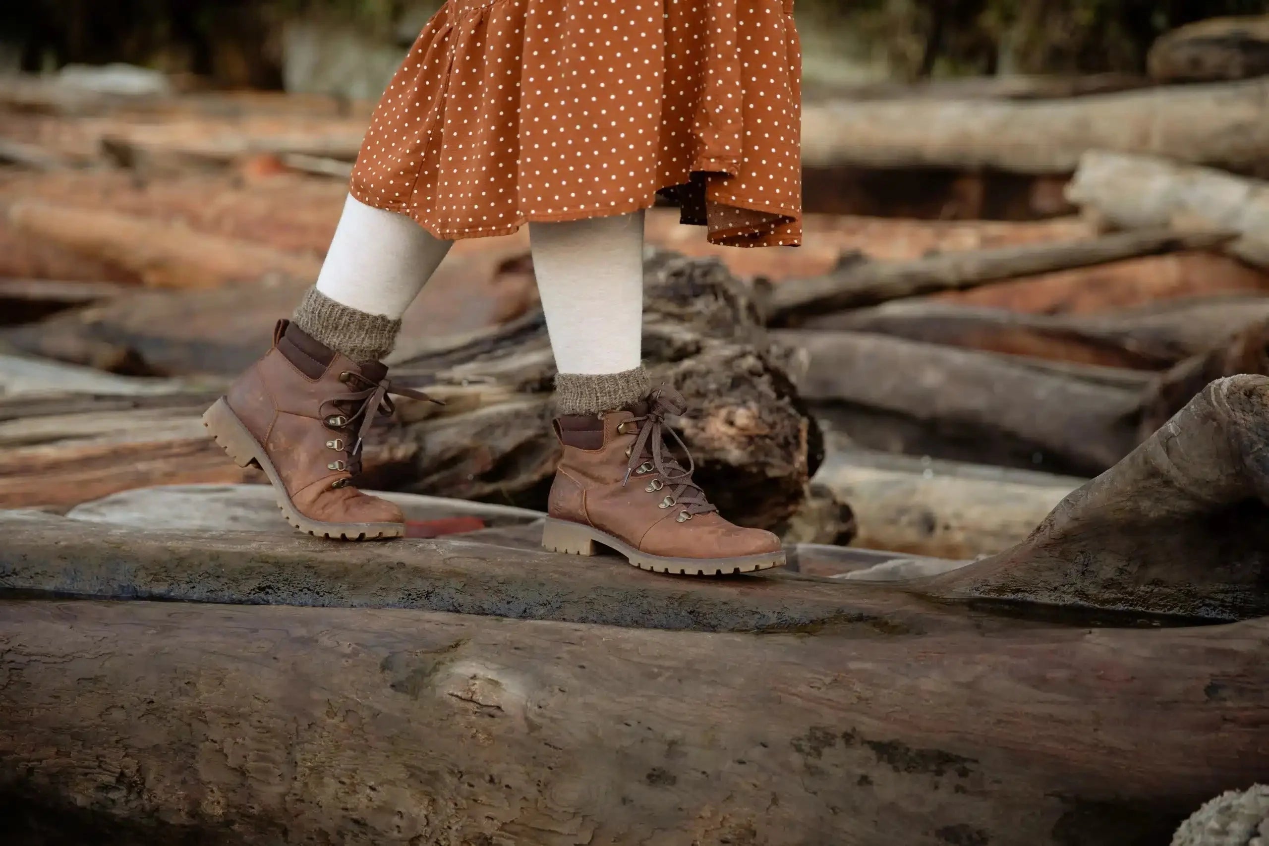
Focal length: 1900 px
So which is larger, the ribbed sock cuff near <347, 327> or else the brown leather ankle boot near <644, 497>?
the brown leather ankle boot
